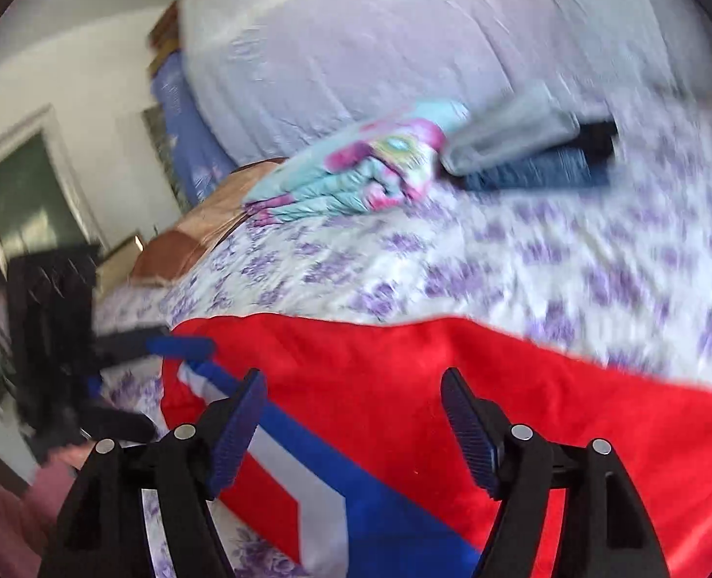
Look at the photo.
(1) distance the spot at (273, 449) and the spot at (501, 234)
Give it in cm. Tell me briefly.
Solution: Estimated: 30.8 cm.
(2) whats closer to the camera the spot at (266, 219) or the spot at (501, 234)
Tell me briefly.
Solution: The spot at (501, 234) is nearer.
(3) closer to camera: the spot at (552, 420) or the spot at (341, 265)? Tell me briefly.
Solution: The spot at (552, 420) is the nearer one.
(4) In this image, which is closer: the spot at (273, 449) or the spot at (565, 134)? Tell me briefly.
Solution: Closer: the spot at (273, 449)
(5) Taking 20 cm as the threshold, is the spot at (544, 118) beyond it from the camera?
Solution: Yes
(6) How much distance lies between the spot at (552, 420) and the spot at (565, 134), point to point in cm? Tell me briefly.
Solution: I get 39.2 cm.
